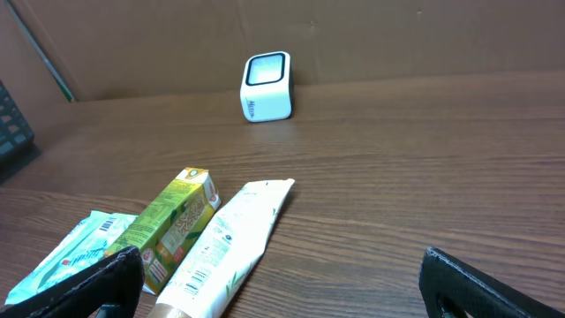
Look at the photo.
Ignoring sideways offset, the teal packet is ahead of the fingertips along the approach axis by 171 mm.
The sideways correction needed to align the end effector with the teal packet is 229 mm to the left.
In the gripper's forward direction, the gap from the tips to the tube at (226, 252) measures 138 mm.
The lateral correction needed for the tube at (226, 252) is to the left.
